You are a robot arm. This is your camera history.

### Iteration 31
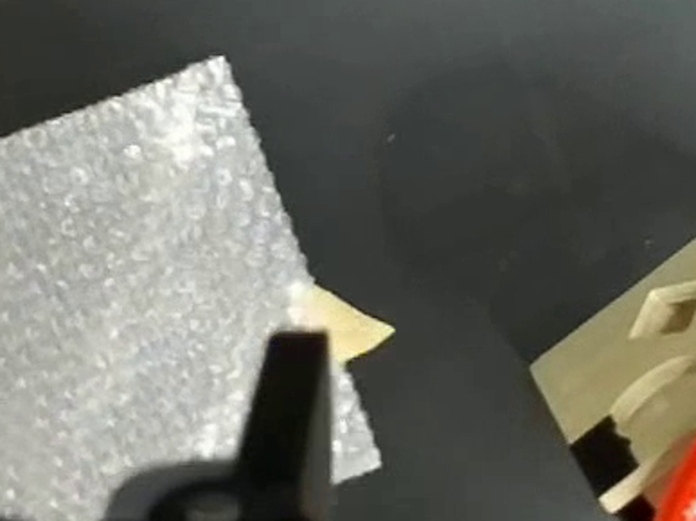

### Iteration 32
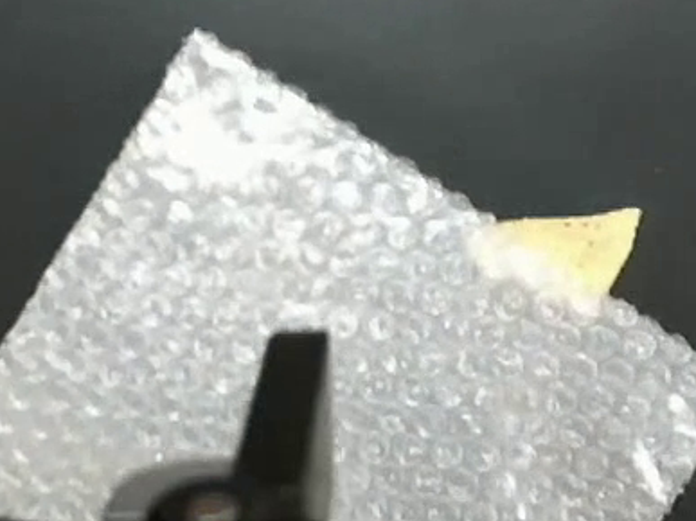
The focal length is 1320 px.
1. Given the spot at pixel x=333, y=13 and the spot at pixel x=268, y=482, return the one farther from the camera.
the spot at pixel x=333, y=13
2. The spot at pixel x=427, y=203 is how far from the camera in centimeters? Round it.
43 cm
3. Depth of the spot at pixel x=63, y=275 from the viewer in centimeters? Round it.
44 cm
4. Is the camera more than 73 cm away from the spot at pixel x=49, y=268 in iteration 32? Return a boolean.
false
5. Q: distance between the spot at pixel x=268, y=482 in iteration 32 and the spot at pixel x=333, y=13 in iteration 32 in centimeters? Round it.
32 cm
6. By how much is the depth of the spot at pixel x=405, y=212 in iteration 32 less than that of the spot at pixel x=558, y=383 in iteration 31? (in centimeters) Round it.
17 cm
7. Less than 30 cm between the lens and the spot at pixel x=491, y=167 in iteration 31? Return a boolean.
false
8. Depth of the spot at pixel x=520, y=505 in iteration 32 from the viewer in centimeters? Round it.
44 cm
